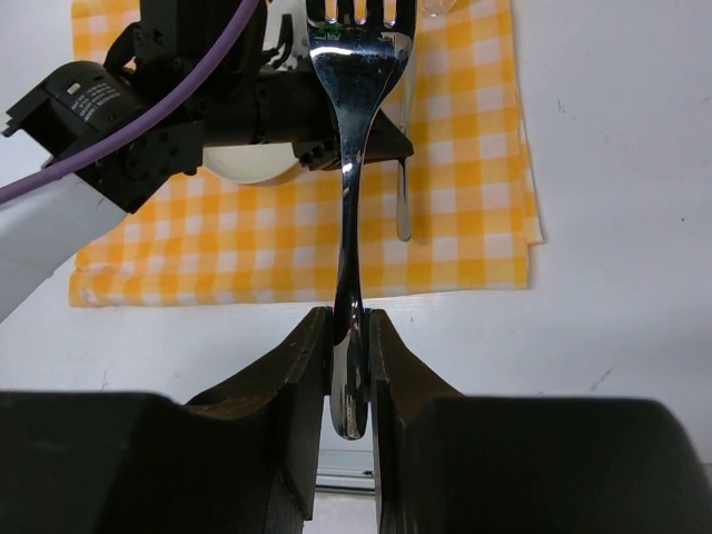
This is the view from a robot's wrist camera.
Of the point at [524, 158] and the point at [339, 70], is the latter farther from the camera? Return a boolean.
false
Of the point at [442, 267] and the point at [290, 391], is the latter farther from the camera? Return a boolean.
false
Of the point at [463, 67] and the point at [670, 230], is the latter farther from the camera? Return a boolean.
false
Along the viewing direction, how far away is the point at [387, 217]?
18.3 inches
